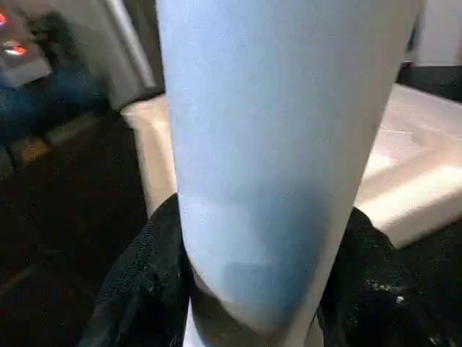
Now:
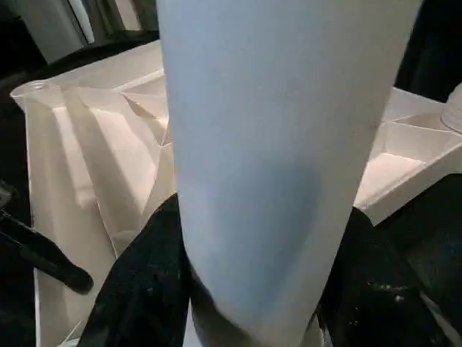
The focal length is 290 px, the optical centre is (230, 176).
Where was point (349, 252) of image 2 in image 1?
on the gripper
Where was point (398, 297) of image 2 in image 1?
on the gripper
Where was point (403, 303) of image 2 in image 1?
on the gripper
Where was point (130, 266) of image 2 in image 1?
on the gripper
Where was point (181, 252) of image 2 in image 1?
on the gripper
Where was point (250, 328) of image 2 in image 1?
moved
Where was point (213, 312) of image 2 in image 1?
on the gripper
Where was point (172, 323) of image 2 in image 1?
on the gripper
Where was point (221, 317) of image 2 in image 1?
on the gripper
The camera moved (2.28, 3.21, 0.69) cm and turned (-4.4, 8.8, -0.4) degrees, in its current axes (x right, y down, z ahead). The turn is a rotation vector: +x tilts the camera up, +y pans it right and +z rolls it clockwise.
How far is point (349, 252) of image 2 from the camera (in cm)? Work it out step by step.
Match in image 1: it moves with the camera, so can't triangulate
Depth ≈ 6.9 cm
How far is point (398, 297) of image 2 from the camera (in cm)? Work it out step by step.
Match in image 1: it moves with the camera, so can't triangulate
Depth ≈ 5.7 cm
